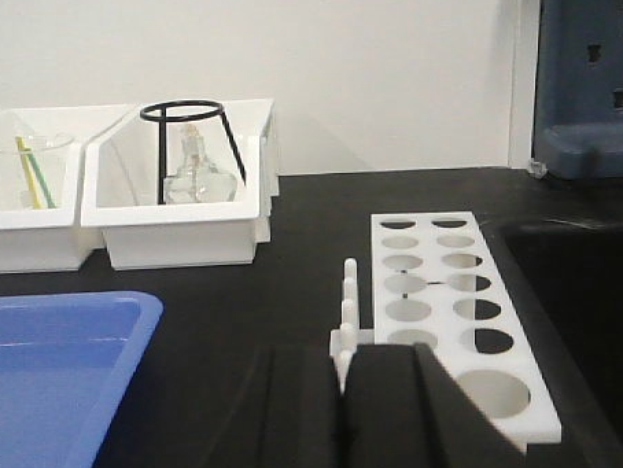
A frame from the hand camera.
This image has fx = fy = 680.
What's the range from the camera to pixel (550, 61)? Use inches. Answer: 30.7
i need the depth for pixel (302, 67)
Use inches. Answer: 32.4
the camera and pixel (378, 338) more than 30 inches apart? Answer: No
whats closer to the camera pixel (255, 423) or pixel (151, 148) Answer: pixel (255, 423)
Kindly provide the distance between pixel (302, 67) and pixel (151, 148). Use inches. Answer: 8.3
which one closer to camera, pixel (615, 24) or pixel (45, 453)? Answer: pixel (45, 453)
